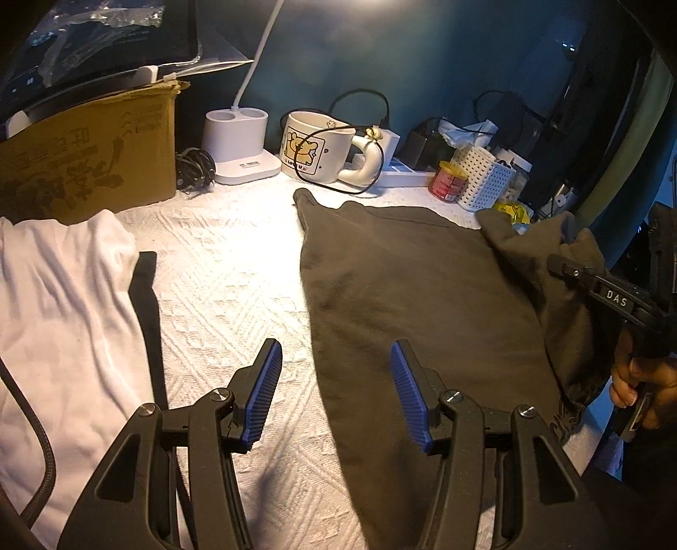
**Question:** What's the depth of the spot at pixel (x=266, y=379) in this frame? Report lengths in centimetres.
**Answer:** 9.3

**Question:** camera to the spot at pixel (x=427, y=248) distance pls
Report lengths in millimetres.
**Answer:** 276

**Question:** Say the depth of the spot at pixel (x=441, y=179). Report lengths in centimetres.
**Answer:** 40.0

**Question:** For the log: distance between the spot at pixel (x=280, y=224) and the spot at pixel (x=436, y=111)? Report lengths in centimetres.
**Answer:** 34.4

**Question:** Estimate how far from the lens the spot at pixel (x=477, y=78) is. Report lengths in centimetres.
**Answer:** 29.7

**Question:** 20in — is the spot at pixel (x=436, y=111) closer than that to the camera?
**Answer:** yes

